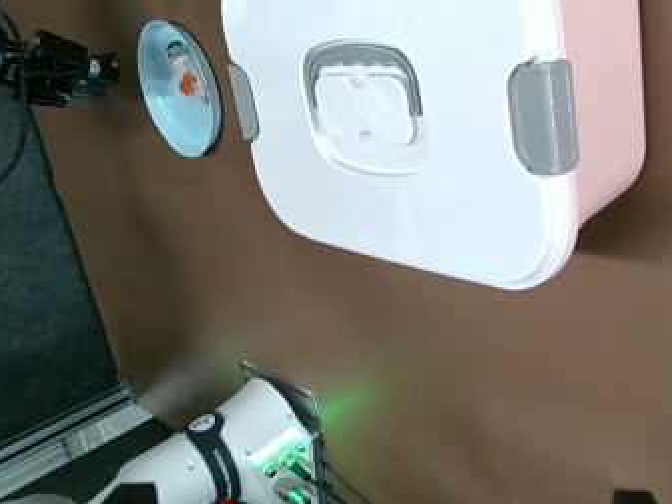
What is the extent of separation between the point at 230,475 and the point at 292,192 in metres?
0.580

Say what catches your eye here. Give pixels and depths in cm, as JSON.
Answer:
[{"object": "box", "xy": [401, 126], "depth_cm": 52.1}]

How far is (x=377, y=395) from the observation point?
967 mm

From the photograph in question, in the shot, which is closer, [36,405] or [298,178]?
[298,178]

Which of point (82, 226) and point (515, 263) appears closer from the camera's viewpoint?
point (515, 263)

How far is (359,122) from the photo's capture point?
1.816 feet

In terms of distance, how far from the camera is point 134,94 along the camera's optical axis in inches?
47.33

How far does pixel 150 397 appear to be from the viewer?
1.667 metres

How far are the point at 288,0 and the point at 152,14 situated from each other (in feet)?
1.832

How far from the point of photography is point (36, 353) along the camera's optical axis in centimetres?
173.6

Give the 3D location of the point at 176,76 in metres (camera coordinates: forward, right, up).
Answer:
(1.039, -0.205, 0.230)

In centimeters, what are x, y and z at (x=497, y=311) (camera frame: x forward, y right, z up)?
(73.9, 15.7, -5.8)

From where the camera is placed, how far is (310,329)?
1.040 metres

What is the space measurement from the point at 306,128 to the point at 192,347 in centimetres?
84.9

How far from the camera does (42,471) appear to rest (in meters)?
1.702

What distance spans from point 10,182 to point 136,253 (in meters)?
0.381

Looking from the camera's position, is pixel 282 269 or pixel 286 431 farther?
pixel 286 431

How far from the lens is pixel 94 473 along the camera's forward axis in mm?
1656
